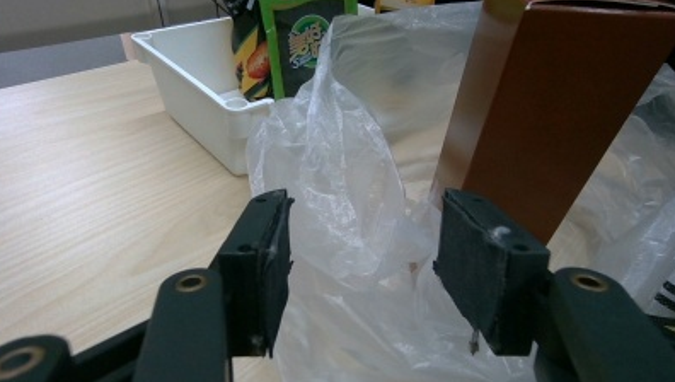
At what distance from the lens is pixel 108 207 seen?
289 mm

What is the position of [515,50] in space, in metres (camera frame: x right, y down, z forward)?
(0.057, -0.045, 0.118)

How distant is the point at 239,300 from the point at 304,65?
352 millimetres

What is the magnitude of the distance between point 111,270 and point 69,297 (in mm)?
27

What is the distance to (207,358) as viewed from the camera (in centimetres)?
4.9

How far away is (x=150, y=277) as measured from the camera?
0.244 meters

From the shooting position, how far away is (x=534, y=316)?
72mm

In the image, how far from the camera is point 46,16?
4.177 ft

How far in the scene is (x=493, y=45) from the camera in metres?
0.132

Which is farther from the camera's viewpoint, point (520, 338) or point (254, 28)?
point (254, 28)

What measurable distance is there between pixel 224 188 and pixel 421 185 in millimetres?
170

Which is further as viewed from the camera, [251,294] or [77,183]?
[77,183]

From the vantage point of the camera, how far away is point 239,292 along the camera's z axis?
0.233ft

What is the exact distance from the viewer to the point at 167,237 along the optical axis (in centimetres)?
27.1

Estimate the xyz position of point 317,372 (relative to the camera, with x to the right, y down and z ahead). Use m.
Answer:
(-0.011, 0.098, 0.198)

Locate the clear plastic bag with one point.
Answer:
(350, 183)

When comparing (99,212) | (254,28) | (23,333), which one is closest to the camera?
(23,333)

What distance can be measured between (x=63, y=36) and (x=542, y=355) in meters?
1.746
